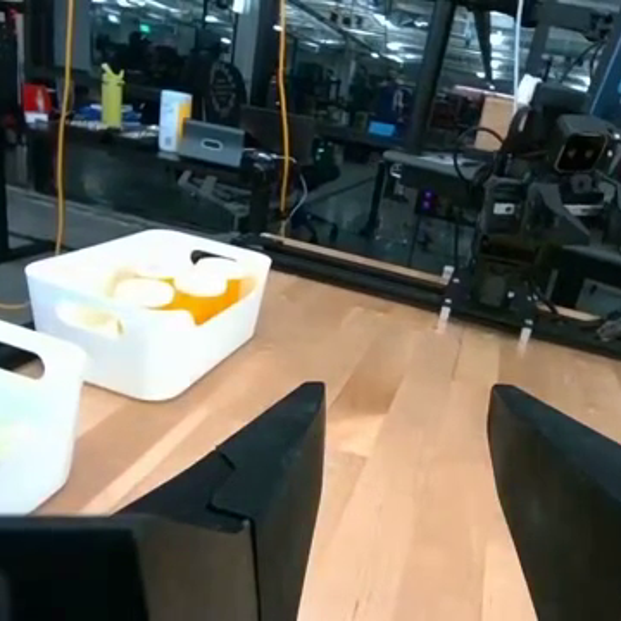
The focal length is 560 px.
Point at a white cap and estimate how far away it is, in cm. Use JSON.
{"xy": [150, 294], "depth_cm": 46.5}
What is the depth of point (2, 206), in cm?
252.5
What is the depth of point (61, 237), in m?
2.816
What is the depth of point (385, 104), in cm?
301.2
